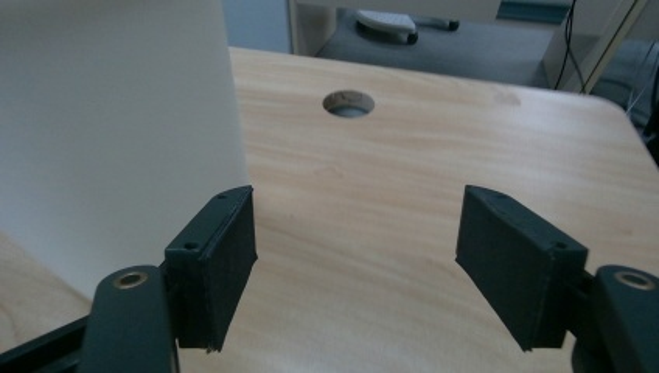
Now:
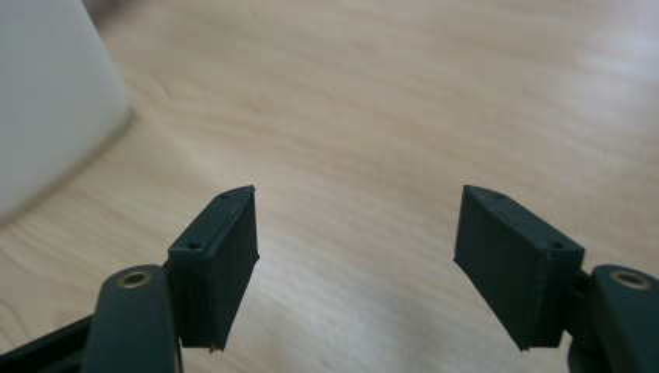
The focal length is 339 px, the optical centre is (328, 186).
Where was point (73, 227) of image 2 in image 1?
out of view
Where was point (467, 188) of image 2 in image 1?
on the gripper
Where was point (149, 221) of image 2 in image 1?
out of view
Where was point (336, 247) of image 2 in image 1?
out of view
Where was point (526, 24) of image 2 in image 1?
[423, 164]
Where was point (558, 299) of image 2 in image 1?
on the gripper
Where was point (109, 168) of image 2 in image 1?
out of view
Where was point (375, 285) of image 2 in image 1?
out of view
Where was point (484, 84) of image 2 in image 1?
[385, 256]
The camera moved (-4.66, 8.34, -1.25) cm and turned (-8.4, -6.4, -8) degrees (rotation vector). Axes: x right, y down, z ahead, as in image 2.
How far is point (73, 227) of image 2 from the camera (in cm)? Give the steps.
Match in image 1: out of view, so can't triangulate
Depth by eye: about 15.5 cm
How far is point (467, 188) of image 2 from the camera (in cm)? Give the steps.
Match in image 1: it moves with the camera, so can't triangulate
Depth by eye: about 9.8 cm
